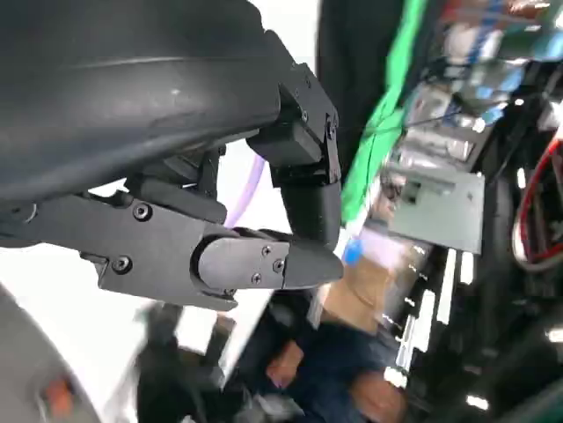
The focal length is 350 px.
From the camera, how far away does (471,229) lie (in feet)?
4.173

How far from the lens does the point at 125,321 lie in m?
0.324

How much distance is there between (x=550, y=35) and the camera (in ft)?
3.017

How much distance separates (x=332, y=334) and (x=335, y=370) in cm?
15.0

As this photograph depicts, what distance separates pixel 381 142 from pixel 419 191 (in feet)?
1.625

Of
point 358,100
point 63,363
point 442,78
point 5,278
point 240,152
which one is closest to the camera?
point 5,278

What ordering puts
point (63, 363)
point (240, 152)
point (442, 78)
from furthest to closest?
point (442, 78)
point (240, 152)
point (63, 363)

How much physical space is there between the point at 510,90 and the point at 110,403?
1264mm

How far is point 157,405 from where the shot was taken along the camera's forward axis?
0.336 meters

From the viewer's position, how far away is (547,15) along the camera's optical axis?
3.106 feet

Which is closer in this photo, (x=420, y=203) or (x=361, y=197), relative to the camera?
(x=361, y=197)

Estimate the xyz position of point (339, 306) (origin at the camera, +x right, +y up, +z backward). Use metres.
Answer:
(0.218, -0.386, -1.430)

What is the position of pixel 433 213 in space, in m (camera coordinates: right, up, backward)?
(0.579, -0.003, -1.363)

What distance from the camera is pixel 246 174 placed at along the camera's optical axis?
471 millimetres

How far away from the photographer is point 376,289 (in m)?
1.469

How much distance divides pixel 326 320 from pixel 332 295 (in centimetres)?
13.0

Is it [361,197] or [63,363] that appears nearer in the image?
[63,363]

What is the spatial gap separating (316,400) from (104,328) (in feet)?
3.895

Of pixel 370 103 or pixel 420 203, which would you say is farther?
pixel 420 203

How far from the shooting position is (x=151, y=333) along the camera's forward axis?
1.179 ft

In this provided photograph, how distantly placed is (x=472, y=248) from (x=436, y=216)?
188 mm

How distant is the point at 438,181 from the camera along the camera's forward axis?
1.452 m

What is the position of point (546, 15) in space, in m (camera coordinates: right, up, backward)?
(0.721, 0.548, -0.949)
